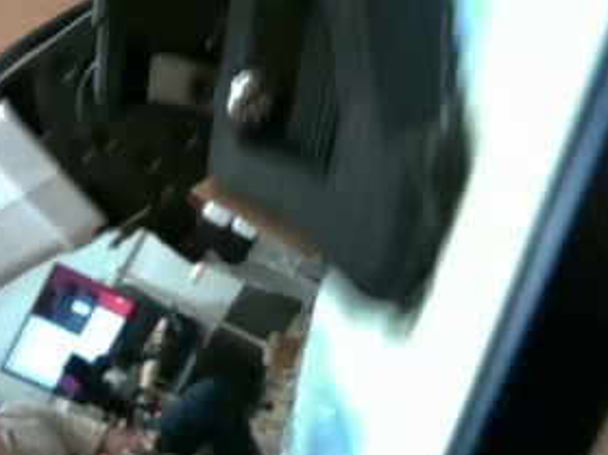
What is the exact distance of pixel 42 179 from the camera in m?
0.217

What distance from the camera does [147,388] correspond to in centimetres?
243.2

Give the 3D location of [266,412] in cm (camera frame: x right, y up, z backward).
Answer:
(-17.6, -90.3, -344.9)

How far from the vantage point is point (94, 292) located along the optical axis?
274.3 centimetres

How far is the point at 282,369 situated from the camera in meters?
3.528

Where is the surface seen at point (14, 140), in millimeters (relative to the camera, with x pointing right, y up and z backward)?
(-85, 26, -210)

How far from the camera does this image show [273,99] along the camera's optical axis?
0.383 ft

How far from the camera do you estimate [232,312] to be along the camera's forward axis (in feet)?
11.736

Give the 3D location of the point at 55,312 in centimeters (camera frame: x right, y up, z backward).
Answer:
(-92.7, -31.8, -267.7)

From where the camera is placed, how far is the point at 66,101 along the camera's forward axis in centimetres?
20.4

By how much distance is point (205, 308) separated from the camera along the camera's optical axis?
358.0 centimetres

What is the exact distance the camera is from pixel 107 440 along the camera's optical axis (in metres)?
1.929
